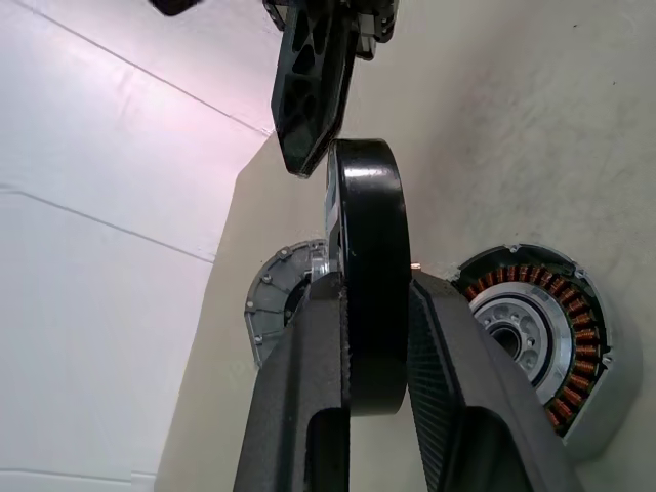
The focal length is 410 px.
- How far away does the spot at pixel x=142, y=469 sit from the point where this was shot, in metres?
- 0.646 m.
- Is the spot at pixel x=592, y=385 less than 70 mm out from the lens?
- No.
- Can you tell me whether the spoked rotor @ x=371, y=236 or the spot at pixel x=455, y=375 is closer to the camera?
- The spot at pixel x=455, y=375.
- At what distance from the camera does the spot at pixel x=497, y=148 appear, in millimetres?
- 240 mm.
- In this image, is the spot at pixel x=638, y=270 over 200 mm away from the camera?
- No.
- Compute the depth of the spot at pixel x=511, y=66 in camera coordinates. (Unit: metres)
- 0.251 m.
